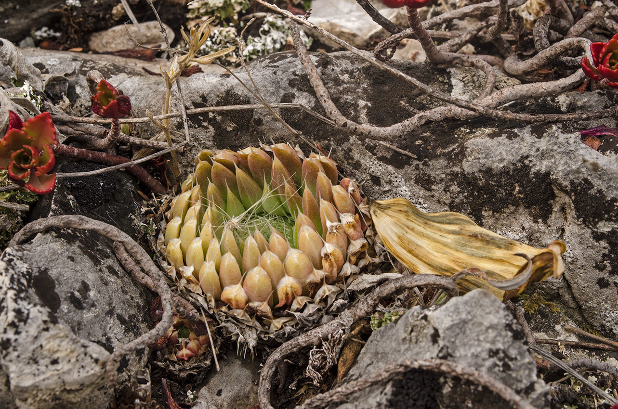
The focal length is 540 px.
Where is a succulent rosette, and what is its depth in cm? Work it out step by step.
Location: (265, 232)
Opposite edges: (161, 238), (365, 231)
Apparent size = √((365 − 161)² + (238 − 231)²) = 204 px
True size ≈ 5.6 cm
Distance = focal length × true size ÷ apparent size = 540 × 5.6 ÷ 204 = 14.8 cm
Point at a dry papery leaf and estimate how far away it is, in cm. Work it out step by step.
Location: (462, 249)
Opposite edges: (373, 222), (558, 275)
Apparent size = √((558 − 373)² + (275 − 222)²) = 192 px
True size ≈ 5.1 cm
Distance = focal length × true size ÷ apparent size = 540 × 5.1 ÷ 192 = 14.3 cm
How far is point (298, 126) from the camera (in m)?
0.18
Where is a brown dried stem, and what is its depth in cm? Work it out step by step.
Location: (135, 254)
Opposite edges: (64, 216), (161, 337)
Apparent size = √((161 − 64)² + (337 − 216)²) = 155 px
True size ≈ 4.0 cm
Distance = focal length × true size ÷ apparent size = 540 × 4.0 ÷ 155 = 13.9 cm
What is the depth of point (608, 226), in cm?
14.3
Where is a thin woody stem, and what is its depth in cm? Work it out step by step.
Location: (111, 161)
Opposite edges: (54, 145), (165, 189)
Apparent size = √((165 − 54)² + (189 − 145)²) = 119 px
True size ≈ 3.8 cm
Distance = focal length × true size ÷ apparent size = 540 × 3.8 ÷ 119 = 17.2 cm
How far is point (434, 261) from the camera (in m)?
0.14
